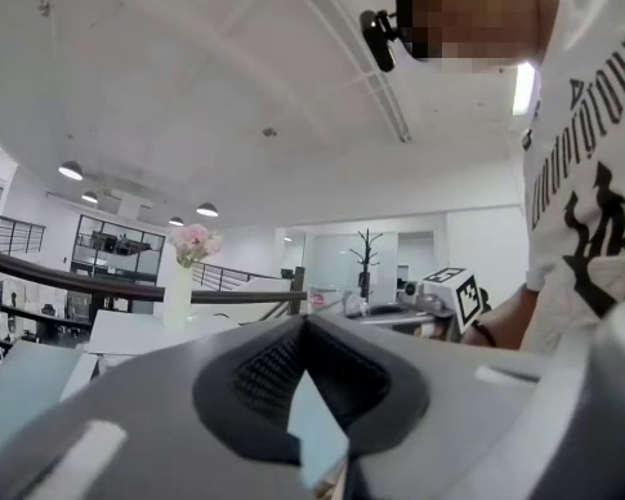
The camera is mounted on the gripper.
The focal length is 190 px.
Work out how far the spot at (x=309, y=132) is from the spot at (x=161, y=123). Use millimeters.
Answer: 2810 millimeters
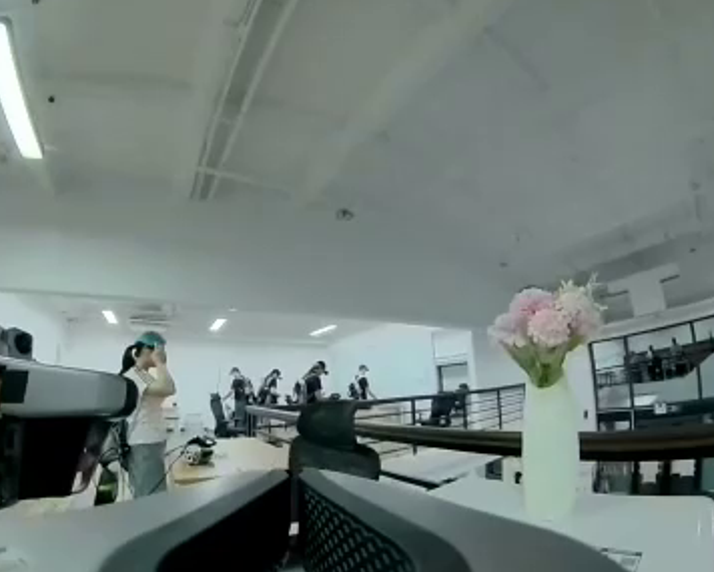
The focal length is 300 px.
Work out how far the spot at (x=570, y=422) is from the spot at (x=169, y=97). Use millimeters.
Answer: 3028 millimeters
